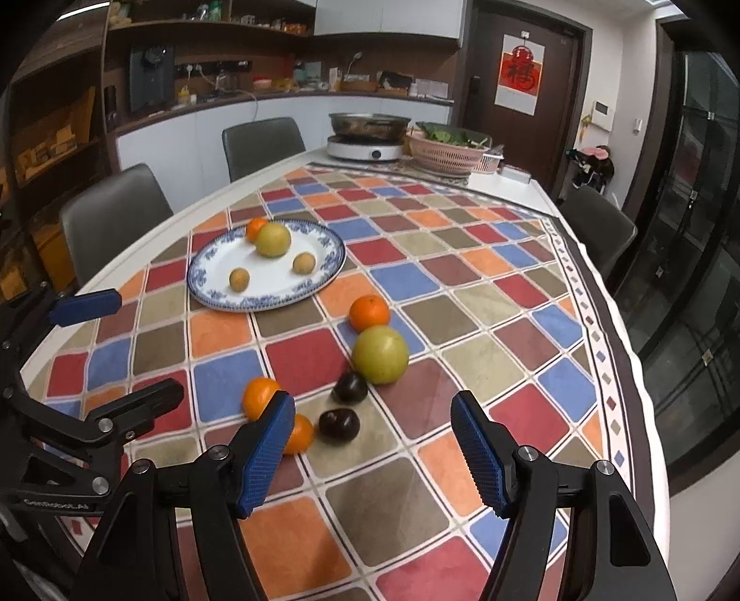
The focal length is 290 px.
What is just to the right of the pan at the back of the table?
A pink basket with leafy greens
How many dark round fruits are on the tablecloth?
Two
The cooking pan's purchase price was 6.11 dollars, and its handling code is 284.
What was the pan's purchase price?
6.11 dollars
Where along the depth axis is the large yellow-green fruit at pixel (x=381, y=354), counting from the camera in inches? A rough figure will do. Don't use digits.
Nine inches.
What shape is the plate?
The plate is oval.
